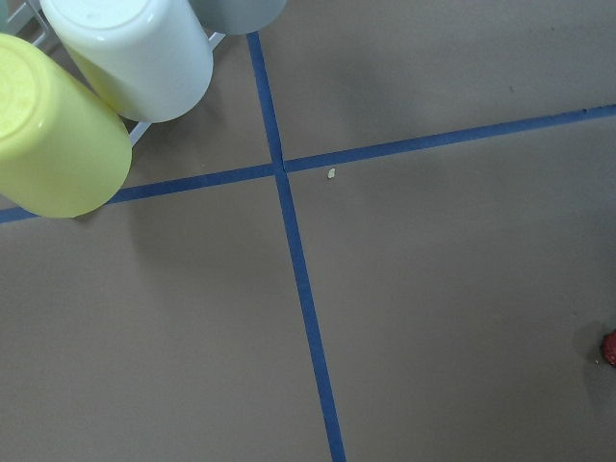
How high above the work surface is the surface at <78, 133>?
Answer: Approximately 134 millimetres
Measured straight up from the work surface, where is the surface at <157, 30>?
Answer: Approximately 146 millimetres
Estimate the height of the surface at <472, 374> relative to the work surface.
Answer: Approximately 0 millimetres
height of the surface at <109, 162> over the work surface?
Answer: Approximately 100 millimetres
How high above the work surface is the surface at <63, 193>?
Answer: Approximately 109 millimetres
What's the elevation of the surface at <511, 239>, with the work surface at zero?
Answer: Approximately 0 millimetres
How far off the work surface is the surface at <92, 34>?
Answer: Approximately 153 millimetres
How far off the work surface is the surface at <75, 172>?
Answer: Approximately 119 millimetres
